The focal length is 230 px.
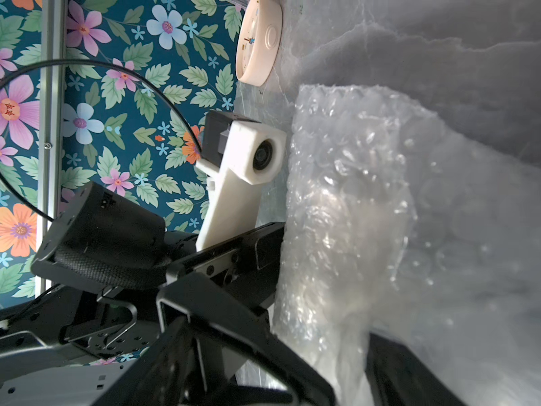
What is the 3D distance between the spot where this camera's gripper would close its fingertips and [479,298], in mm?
103

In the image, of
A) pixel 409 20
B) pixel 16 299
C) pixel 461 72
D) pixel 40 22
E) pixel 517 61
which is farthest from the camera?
pixel 16 299

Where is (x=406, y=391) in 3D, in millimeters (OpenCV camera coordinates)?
(39, 51, 67)

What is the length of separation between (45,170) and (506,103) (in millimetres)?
732

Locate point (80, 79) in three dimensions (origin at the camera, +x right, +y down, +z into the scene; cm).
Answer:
(-44.5, -26.9, 51.9)

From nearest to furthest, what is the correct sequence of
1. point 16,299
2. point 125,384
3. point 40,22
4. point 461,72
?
point 125,384 < point 461,72 < point 40,22 < point 16,299

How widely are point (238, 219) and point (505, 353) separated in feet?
0.48

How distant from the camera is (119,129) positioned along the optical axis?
0.57 metres

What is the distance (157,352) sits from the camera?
0.08 m

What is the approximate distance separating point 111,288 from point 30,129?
56.6 centimetres

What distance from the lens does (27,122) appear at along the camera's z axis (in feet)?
1.60

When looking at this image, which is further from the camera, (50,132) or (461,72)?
(50,132)

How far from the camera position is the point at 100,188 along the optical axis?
0.535 feet

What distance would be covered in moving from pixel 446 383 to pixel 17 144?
77.4 cm

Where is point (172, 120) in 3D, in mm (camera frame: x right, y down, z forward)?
(-268, -210, 613)

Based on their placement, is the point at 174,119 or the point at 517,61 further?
the point at 174,119

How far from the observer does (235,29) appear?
0.62 meters

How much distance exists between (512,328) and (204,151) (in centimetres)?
17.7

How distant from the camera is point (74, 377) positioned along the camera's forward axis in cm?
33.0

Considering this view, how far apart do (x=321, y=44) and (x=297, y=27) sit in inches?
3.12

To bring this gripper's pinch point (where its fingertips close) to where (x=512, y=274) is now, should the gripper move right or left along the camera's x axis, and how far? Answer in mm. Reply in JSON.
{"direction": "right", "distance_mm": 108}

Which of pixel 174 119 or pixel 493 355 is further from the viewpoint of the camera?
pixel 174 119

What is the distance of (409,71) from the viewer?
0.15 metres

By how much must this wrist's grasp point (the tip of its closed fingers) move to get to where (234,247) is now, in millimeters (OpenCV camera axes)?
(-24, -21, 59)

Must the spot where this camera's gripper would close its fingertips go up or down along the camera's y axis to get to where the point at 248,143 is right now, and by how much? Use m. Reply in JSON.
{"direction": "up", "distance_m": 0.078}

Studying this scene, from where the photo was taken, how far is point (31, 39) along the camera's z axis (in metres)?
0.46

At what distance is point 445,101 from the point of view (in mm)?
132
